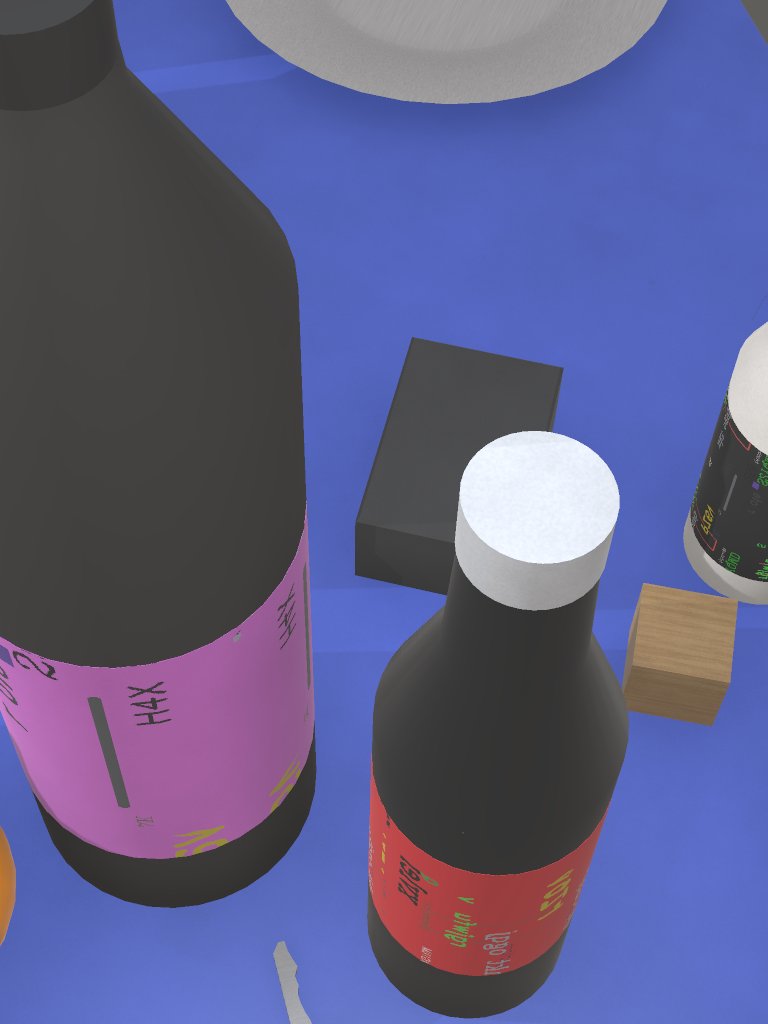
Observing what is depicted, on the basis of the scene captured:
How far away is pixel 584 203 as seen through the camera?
66.7 cm

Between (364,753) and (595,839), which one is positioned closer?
(595,839)

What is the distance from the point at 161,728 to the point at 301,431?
8.6cm

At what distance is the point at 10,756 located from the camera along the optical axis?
20.84 inches

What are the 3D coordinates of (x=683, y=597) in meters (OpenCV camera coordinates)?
(0.096, 0.027, 0.531)

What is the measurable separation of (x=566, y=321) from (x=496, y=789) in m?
0.306

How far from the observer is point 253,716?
0.421 meters

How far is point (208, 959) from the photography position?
49.4 cm

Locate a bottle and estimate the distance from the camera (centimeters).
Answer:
(498,738), 35.2 centimeters

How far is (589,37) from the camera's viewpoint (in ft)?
2.310

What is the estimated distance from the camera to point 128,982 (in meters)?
0.490

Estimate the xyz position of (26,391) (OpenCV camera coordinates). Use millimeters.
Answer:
(-65, -22, 301)

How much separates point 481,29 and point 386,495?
271 millimetres

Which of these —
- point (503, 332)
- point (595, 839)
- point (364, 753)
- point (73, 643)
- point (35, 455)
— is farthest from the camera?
point (503, 332)

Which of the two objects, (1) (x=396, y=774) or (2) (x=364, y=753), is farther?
(2) (x=364, y=753)

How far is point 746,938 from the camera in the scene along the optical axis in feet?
1.643

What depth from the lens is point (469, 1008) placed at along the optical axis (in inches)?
18.80

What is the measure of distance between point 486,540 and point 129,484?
0.227ft
